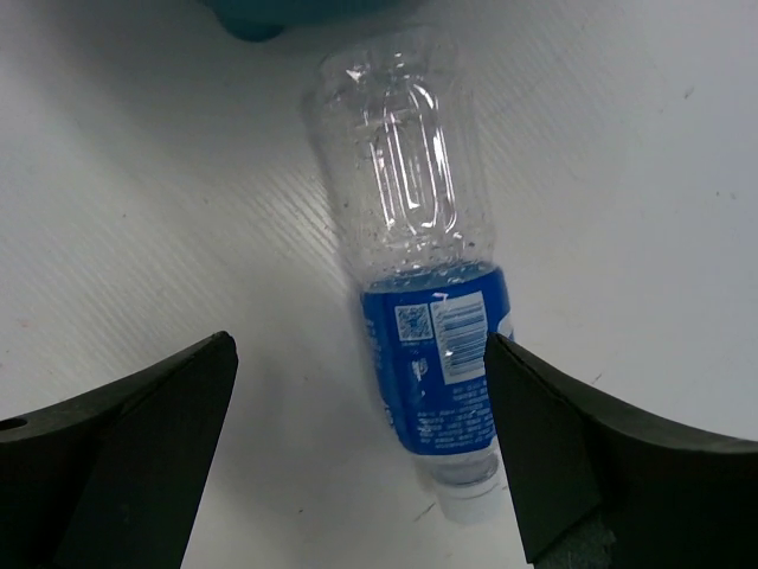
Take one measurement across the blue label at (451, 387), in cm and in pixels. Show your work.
True size ≈ 7.1 cm
Endpoints: (430, 276), (464, 452)
Apparent size = √((464 - 430)² + (452 - 276)²) = 179 px
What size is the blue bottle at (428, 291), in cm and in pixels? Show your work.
True size ≈ 25.5 cm
Endpoints: (378, 37), (474, 520)
Apparent size = √((474 - 378)² + (520 - 37)²) = 492 px
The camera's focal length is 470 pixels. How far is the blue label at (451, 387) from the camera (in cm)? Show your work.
Distance = focal length × true size / apparent size = 470 × 7.1 / 179 = 18.6 cm
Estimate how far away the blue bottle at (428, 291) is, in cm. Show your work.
Distance = focal length × true size / apparent size = 470 × 25.5 / 492 = 24.4 cm
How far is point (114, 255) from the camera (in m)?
0.215
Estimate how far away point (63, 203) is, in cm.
21.1
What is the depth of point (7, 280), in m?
0.210
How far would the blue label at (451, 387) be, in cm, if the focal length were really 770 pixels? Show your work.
Distance = focal length × true size / apparent size = 770 × 7.1 / 179 = 30.5 cm
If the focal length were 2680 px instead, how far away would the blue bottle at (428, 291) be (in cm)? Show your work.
Distance = focal length × true size / apparent size = 2680 × 25.5 / 492 = 138.9 cm
